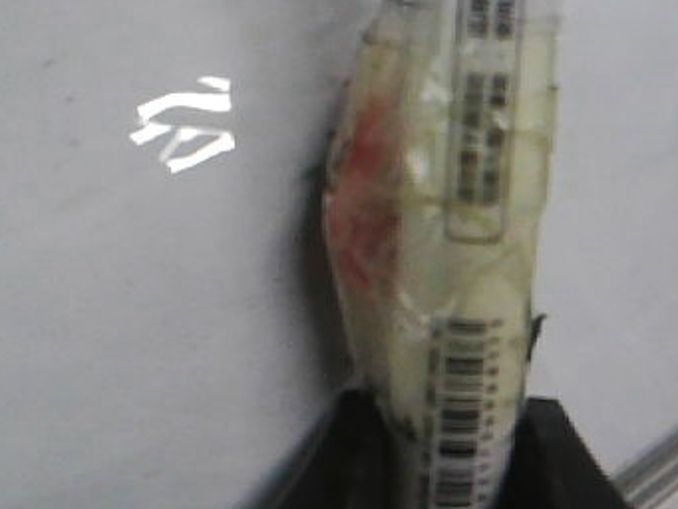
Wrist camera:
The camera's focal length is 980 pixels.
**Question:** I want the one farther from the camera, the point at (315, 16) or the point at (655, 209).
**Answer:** The point at (655, 209).

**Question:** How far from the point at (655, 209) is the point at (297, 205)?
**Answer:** 2.3 inches.

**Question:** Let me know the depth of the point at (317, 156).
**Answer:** 4.7 inches.

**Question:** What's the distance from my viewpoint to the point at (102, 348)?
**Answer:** 4.4 inches.

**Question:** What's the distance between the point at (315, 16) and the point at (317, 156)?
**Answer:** 0.6 inches.

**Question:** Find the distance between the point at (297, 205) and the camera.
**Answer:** 4.7 inches.

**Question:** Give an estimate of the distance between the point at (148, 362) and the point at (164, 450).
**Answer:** 0.4 inches.

